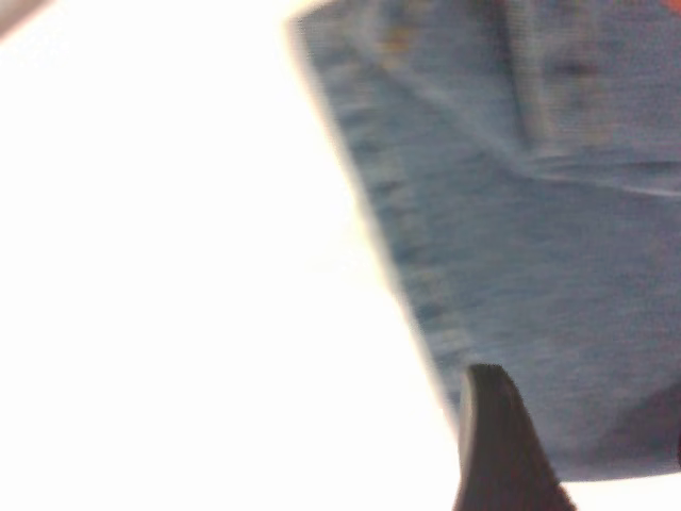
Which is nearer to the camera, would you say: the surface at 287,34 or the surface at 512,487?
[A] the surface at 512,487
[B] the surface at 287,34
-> A
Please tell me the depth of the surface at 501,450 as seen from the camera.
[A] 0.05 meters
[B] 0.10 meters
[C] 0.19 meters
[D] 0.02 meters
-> B
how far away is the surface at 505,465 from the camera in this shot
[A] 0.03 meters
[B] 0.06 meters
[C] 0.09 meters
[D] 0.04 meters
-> C
